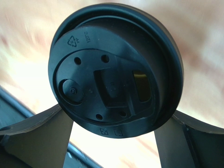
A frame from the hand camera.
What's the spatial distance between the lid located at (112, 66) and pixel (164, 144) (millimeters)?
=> 70 mm
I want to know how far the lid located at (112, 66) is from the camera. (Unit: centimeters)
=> 8.0 cm
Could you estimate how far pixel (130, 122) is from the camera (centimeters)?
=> 9.4 cm
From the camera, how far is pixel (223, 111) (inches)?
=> 6.5 in
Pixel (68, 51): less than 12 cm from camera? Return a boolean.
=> true
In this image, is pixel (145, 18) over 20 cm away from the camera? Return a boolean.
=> false
